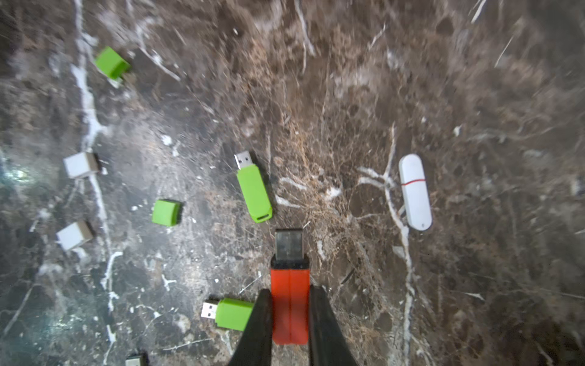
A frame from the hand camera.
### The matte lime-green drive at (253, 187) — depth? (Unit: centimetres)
17 cm

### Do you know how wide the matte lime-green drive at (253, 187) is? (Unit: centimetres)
2 cm

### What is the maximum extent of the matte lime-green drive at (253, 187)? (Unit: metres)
0.06 m

